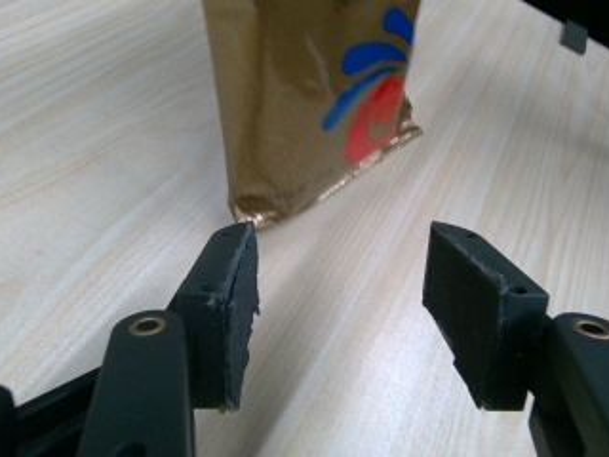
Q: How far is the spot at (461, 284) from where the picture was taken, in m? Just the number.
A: 0.085
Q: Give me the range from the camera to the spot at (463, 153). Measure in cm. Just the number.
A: 22.7
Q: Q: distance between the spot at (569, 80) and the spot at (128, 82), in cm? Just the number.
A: 30.4
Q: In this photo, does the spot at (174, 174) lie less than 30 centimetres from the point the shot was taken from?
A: Yes.
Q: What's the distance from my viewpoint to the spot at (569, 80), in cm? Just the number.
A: 30.4
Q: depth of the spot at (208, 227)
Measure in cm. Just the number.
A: 16.2
